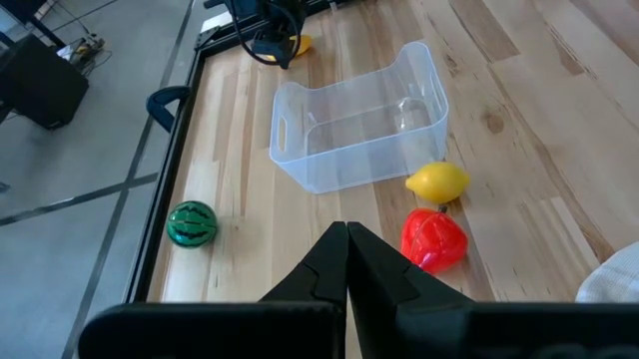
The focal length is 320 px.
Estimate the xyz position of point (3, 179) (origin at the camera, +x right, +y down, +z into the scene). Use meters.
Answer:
(-2.854, -0.025, 2.870)

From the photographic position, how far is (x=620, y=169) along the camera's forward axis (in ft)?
0.995

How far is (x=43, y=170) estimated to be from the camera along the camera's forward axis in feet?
8.903

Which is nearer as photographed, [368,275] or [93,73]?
[368,275]

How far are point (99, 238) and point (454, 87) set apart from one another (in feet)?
7.351

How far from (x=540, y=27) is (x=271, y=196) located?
42.9 centimetres

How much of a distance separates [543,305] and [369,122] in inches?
16.77

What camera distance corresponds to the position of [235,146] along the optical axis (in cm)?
52.4

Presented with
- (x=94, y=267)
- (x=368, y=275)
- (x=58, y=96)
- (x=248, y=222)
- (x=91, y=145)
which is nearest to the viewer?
(x=368, y=275)

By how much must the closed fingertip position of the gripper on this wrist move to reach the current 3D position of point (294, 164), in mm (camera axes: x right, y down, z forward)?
(-41, -40, 249)

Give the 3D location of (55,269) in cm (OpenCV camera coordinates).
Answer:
(-164.2, 53.6, 196.8)

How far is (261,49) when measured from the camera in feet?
1.721

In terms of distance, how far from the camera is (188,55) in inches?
114.73

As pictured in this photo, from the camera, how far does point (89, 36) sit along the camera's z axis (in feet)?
12.119

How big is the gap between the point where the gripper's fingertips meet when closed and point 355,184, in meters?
0.292

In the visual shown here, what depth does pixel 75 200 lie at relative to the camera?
2.297 metres

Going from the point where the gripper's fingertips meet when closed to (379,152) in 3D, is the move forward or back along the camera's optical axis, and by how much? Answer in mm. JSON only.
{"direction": "forward", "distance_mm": 242}

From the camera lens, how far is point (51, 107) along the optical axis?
9.359 ft

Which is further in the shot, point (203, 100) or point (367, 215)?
point (203, 100)

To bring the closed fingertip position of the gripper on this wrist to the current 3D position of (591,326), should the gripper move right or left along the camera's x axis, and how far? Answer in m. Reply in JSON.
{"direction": "right", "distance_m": 0.020}

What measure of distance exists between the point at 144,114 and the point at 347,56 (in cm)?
257.6

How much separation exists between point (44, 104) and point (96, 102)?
38.7 centimetres

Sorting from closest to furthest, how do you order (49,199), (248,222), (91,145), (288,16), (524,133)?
(524,133) → (248,222) → (288,16) → (49,199) → (91,145)

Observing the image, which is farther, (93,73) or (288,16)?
(93,73)

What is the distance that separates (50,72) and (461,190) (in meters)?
3.822

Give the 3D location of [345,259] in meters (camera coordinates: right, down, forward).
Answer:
(0.006, 0.018, 0.077)

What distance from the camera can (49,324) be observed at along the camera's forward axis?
173.5cm
